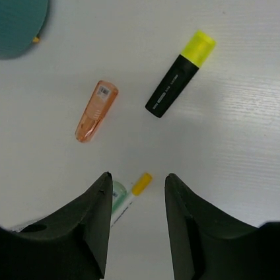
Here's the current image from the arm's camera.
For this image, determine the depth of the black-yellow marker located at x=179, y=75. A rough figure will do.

29 centimeters or so.

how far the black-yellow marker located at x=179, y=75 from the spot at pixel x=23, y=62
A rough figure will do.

Close to 21 centimeters.

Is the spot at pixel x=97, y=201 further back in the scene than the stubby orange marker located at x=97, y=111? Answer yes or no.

No.

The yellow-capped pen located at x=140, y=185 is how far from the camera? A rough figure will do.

Depth: 33 centimeters.

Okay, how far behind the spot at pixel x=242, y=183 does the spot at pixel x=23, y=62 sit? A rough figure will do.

That's about 5 centimeters.

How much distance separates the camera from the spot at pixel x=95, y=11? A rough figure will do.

Its depth is about 32 centimeters.

